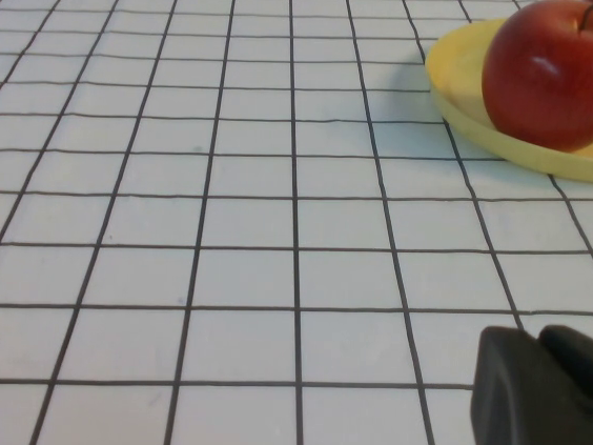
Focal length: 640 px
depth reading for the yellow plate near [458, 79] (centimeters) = 44.3
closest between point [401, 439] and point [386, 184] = point [401, 439]
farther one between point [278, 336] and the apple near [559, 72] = apple near [559, 72]
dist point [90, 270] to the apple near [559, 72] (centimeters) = 25.3
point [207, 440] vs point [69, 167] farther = point [69, 167]
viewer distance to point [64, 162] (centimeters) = 36.4
